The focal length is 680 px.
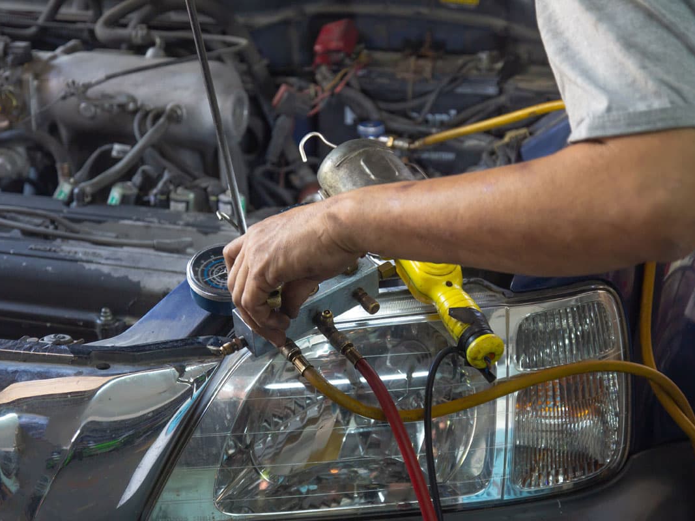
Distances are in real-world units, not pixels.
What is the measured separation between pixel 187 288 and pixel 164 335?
122mm

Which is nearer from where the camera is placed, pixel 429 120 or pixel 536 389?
pixel 536 389

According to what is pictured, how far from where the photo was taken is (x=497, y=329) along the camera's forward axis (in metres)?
0.97

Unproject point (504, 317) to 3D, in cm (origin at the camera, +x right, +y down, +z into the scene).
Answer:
(23, 8, 97)

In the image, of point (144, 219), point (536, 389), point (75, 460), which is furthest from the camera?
point (144, 219)

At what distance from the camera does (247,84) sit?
7.09ft

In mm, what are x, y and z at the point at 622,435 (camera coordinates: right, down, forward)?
(429, 273, 1044)

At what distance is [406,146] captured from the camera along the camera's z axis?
1886 mm

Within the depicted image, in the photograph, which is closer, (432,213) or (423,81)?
(432,213)

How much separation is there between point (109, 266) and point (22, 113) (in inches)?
37.0

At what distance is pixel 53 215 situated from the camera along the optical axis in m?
1.63

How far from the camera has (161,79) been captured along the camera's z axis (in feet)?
6.57

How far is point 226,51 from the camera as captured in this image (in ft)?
6.80

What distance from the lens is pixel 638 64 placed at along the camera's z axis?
58 cm

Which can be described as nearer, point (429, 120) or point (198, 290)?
point (198, 290)

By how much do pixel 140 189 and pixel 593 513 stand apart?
1.45 m

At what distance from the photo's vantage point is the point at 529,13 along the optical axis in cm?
209

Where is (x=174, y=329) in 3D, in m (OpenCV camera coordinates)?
(-0.27, 0.11, 1.05)

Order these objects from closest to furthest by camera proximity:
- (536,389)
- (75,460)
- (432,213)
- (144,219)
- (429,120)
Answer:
(432,213)
(75,460)
(536,389)
(144,219)
(429,120)

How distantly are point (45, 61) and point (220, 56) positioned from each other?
520 millimetres

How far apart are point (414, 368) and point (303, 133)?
144cm

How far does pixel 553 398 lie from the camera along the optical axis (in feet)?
3.25

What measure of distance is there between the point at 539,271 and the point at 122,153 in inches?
61.5
